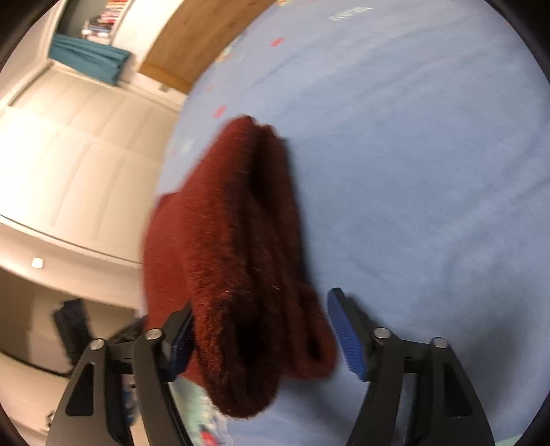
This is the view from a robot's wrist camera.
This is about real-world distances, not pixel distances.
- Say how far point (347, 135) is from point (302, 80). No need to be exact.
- The vector from point (347, 135) to point (302, 80) has a length of 16 centimeters.
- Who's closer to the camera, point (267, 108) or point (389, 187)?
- Weighing point (267, 108) against point (389, 187) for camera distance, the nearer is point (389, 187).
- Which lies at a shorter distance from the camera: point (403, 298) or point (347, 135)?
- Looking at point (403, 298) and point (347, 135), the camera sits closer to point (403, 298).
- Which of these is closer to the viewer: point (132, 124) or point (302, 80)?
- Of the two, point (132, 124) and point (302, 80), the one nearest the camera is point (302, 80).
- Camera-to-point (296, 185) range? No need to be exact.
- Along the camera's viewing axis, point (296, 185) is 19 centimeters out.
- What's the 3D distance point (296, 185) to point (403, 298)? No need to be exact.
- Point (296, 185) and point (403, 298) are 13 centimeters apart.
